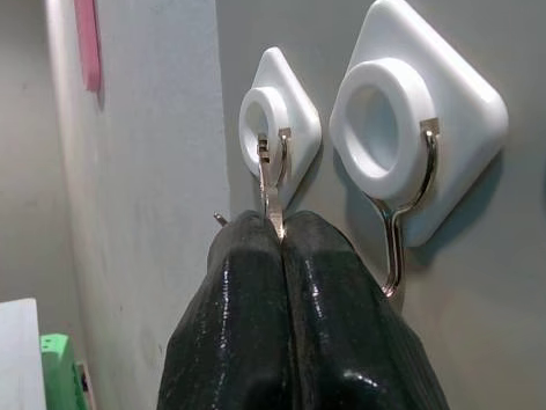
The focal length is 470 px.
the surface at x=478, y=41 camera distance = 9 cm
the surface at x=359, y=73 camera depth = 10 cm
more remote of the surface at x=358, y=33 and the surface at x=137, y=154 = the surface at x=137, y=154
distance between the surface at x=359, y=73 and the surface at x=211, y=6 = 13 cm
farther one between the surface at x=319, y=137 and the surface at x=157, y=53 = the surface at x=157, y=53
